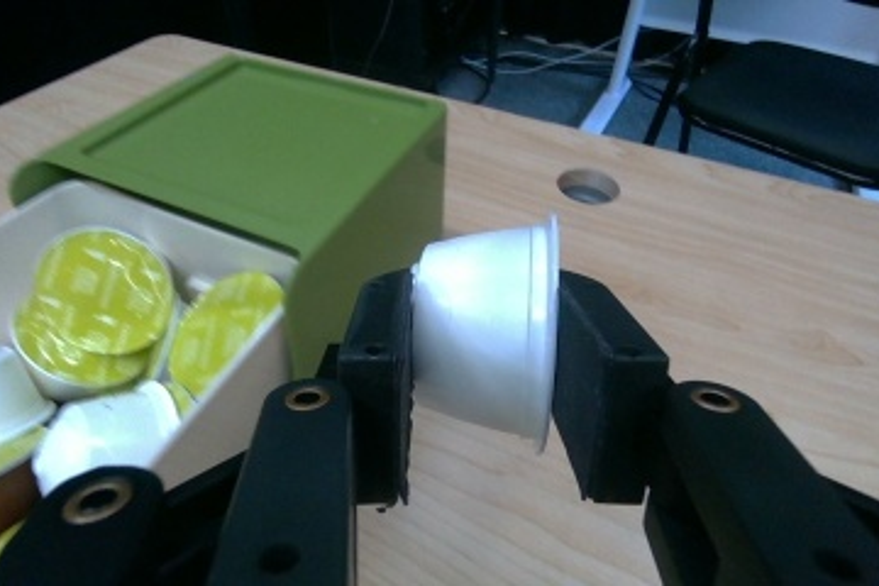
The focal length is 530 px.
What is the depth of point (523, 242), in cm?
9.7
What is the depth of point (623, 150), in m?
0.465
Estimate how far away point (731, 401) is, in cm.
6.8
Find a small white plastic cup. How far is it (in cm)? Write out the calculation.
Location: (487, 274)
Edges: (485, 233), (485, 426)
Size in pixels = 426 − 233 = 193 px
Physical size ≈ 3.7 cm
Depth = focal length × physical size / size in pixels = 530 × 3.7 / 193 = 10.2 cm
